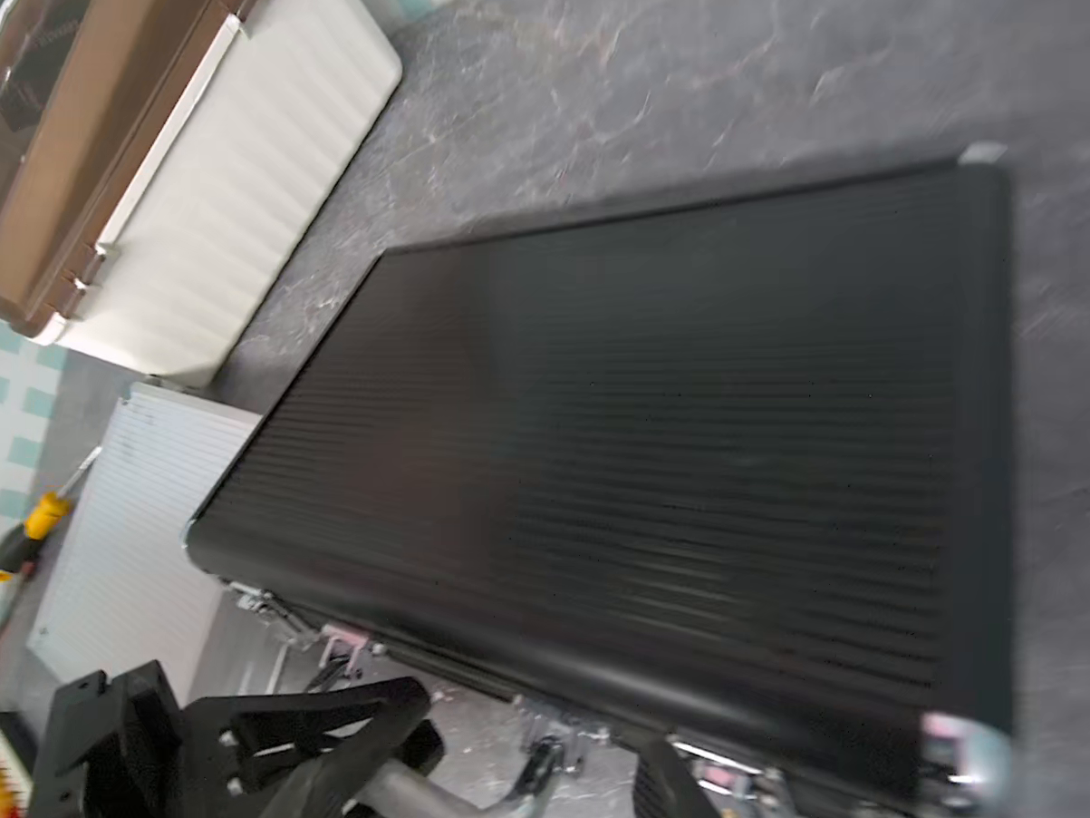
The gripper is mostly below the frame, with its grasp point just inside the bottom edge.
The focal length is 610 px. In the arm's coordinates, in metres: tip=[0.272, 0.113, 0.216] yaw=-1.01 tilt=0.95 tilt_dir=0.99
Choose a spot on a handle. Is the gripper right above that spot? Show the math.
Handle: at (537, 775)
Where the gripper would land: (718, 754)
Offset right in the picture ≈ -0.028 m
Offset up in the picture ≈ -0.001 m
Picture right, in the arm's axes = (cos(yaw), sin(yaw)) = (cos(-1.01), sin(-1.01)) = (0.532, -0.847)
Picture up, in the arm's axes = (-sin(yaw), cos(yaw)) = (0.847, 0.532)
Move = offset right × picture right + offset up × picture up = -0.028 × (0.532, -0.847) + (-0.001) × (0.847, 0.532) = (-0.016, 0.023) m
Goal = tip + move = (0.272, 0.113) + (-0.016, 0.023) = (0.256, 0.136) m
Distance to move = √((-0.016)² + 0.023²) = 0.028 m
Lined up (within 0.02 m)? 0.028 ≥ 0.02, so no
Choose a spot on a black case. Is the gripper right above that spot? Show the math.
Black case: at (634, 465)
Where the gripper would land: (718, 754)
Offset right in the picture ≈ 0.005 m, after correcting for the viewing angle (in raw pixels, the point is left of the landing spot)
Offset up in the picture ≈ 0.084 m
Picture right, in the arm's axes = (cos(yaw), sin(yaw)) = (cos(-1.01), sin(-1.01)) = (0.532, -0.847)
Picture up, in the arm's axes = (-sin(yaw), cos(yaw)) = (0.847, 0.532)
Move = offset right × picture right + offset up × picture up = 0.005 × (0.532, -0.847) + 0.084 × (0.847, 0.532) = (0.074, 0.040) m
Goal = tip + move = (0.272, 0.113) + (0.074, 0.040) = (0.346, 0.153) m
Distance to move = √(0.074² + 0.040²) = 0.084 m
Lined up (within 0.02 m)? 0.084 ≥ 0.02, so no
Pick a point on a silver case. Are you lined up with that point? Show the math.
Silver case: at (126, 549)
Where the gripper would land: (718, 754)
Offset right in the picture ≈ -0.369 m
Offset up in the picture ≈ 0.114 m
Picture right, in the arm's axes = (cos(yaw), sin(yaw)) = (cos(-1.01), sin(-1.01)) = (0.532, -0.847)
Picture up, in the arm's axes = (-sin(yaw), cos(yaw)) = (0.847, 0.532)
Move = offset right × picture right + offset up × picture up = -0.369 × (0.532, -0.847) + 0.114 × (0.847, 0.532) = (-0.100, 0.373) m
Goal = tip + move = (0.272, 0.113) + (-0.100, 0.373) = (0.172, 0.486) m
Distance to move = √((-0.100)² + 0.373²) = 0.386 m
Lined up (within 0.02 m)? 0.386 ≥ 0.02, so no
